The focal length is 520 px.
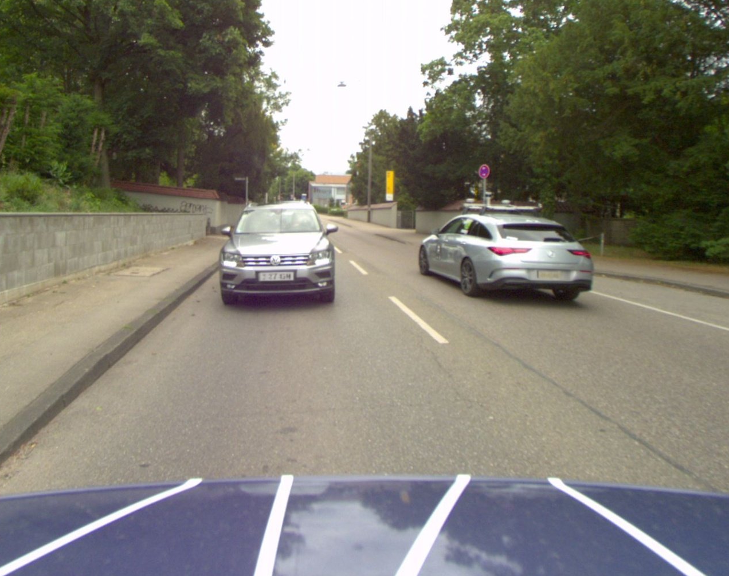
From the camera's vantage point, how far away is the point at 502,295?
7.85 m

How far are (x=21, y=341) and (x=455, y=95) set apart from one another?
79.0 feet

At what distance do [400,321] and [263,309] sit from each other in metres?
2.29

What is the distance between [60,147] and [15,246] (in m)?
8.89

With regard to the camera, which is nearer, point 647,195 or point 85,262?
point 85,262

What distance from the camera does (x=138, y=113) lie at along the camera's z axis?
1938cm

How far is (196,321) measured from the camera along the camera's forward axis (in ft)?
25.3

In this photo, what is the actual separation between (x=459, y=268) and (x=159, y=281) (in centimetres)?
584

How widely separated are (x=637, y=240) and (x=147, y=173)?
70.7ft

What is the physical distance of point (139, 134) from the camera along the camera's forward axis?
1895 cm

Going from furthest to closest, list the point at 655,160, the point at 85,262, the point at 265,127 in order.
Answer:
the point at 265,127 → the point at 655,160 → the point at 85,262

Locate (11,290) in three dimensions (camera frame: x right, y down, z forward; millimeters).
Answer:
(-4955, 60, 6725)

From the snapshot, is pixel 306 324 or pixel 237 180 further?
pixel 237 180

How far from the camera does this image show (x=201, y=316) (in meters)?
7.98

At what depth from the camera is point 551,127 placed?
54.6 feet

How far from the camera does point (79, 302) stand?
776 centimetres

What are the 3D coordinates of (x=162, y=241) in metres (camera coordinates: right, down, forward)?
(-6.24, -1.41, 15.20)

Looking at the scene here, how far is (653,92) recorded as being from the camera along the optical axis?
15022 mm

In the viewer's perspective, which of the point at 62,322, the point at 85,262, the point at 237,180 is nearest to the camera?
the point at 62,322

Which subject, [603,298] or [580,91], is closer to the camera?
[603,298]

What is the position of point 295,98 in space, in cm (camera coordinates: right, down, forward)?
(-556, -1491, 3911)

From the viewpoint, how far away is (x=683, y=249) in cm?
1673

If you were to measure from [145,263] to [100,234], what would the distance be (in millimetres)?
3104
